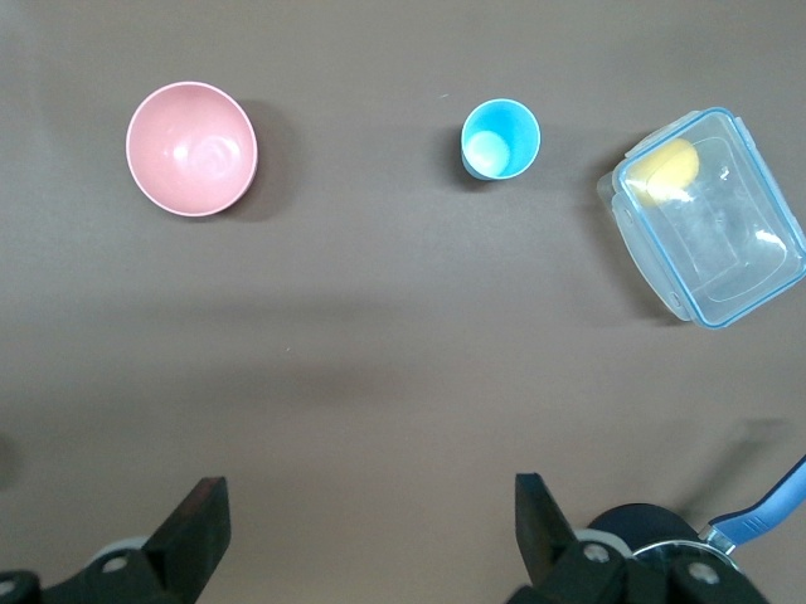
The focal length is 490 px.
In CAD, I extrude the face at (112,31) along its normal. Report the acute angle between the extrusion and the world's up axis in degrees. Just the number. 0
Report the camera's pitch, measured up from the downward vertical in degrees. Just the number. 6
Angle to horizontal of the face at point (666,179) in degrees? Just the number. 6
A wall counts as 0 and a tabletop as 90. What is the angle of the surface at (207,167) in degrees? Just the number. 88
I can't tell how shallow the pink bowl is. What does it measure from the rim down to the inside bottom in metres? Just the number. 0.037
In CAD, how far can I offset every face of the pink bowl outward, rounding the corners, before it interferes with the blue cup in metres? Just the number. 0.217
